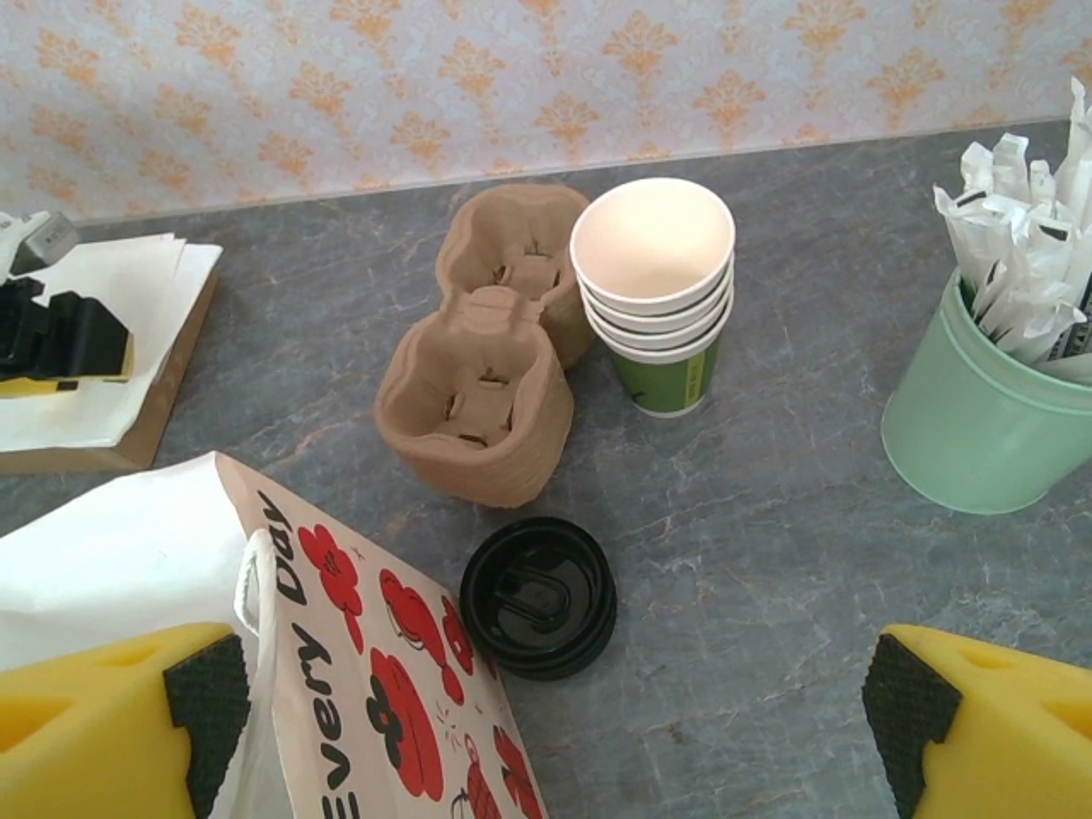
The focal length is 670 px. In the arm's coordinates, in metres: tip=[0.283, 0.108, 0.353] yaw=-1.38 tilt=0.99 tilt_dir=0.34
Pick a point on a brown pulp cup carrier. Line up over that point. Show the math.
Brown pulp cup carrier: pixel (475, 400)
Going straight down, the gripper lands at: (681, 751)
Error right in the picture ≈ -0.113 m
Error up in the picture ≈ 0.207 m
Picture right, in the arm's axes = (cos(yaw), sin(yaw)) = (cos(-1.38), sin(-1.38)) = (0.190, -0.982)
Picture up, in the arm's axes = (-sin(yaw), cos(yaw)) = (0.982, 0.190)
Move = error right × picture right + error up × picture up = -0.113 × (0.190, -0.982) + 0.207 × (0.982, 0.190) = (0.182, 0.150) m
Goal = tip + move = (0.283, 0.108) + (0.182, 0.150) = (0.465, 0.258) m
Length of the move = √(0.182² + 0.150²) = 0.236 m
Lined up already (within 0.02 m)? 0.236 ≥ 0.02, so no
